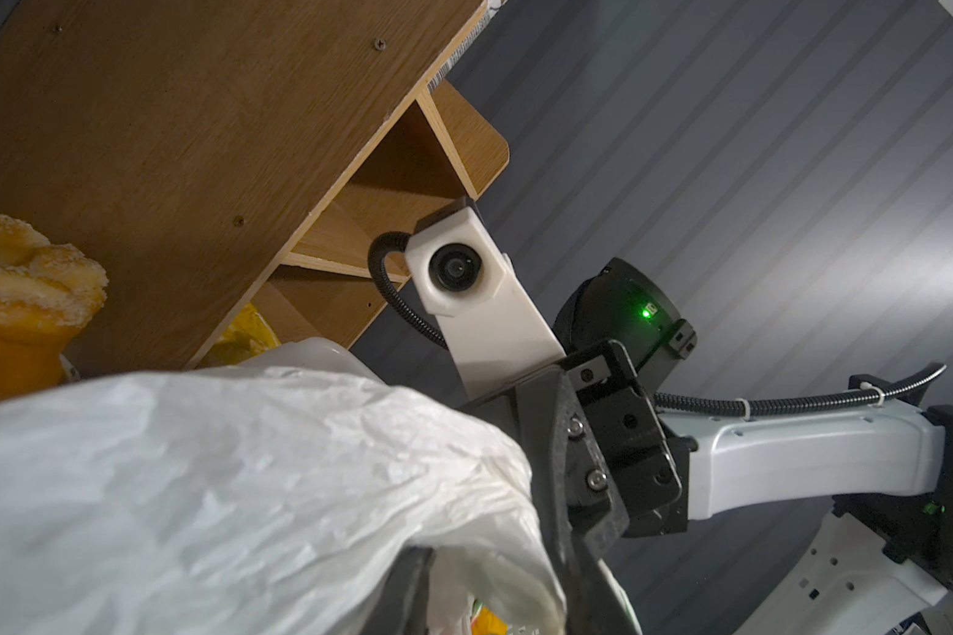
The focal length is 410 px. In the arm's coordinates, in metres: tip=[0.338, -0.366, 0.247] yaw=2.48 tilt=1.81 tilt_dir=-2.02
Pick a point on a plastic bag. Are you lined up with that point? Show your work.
Plastic bag: pixel (157, 529)
Where the gripper would land if lowered vertically: (491, 563)
Gap right in the image: about -0.053 m
Gap up in the image: about -0.034 m (measured in the arm's xy plane; from this camera angle, the point appears above the landing spot)
Image right, in the arm's axes = (cos(yaw), sin(yaw)) = (cos(2.48), sin(2.48)) = (-0.789, 0.614)
Image up, in the arm's axes = (-sin(yaw), cos(yaw)) = (-0.614, -0.789)
Move = gap right * image right + gap up * image up = -0.053 * (-0.789, 0.614) + (-0.034) * (-0.614, -0.789) = (0.063, -0.006) m
Target = tip + move = (0.338, -0.366) + (0.063, -0.006) = (0.401, -0.372) m
Distance to move = sqrt(0.063^2 + (-0.006)^2) = 0.063 m
Lined up (within 0.02 m)? 0.063 >= 0.02, so no
